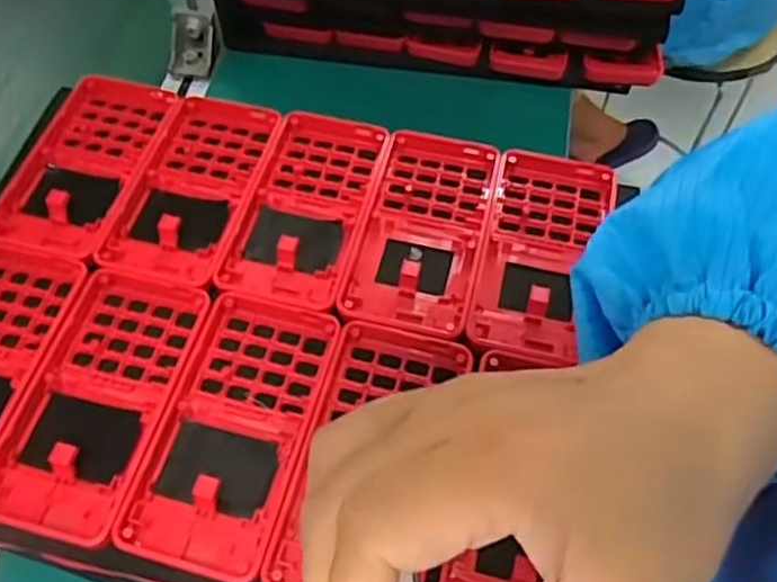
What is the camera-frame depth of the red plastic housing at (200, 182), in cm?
38.9
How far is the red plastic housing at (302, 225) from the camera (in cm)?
38.1
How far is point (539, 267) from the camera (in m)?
0.355
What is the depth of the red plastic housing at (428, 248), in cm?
37.1
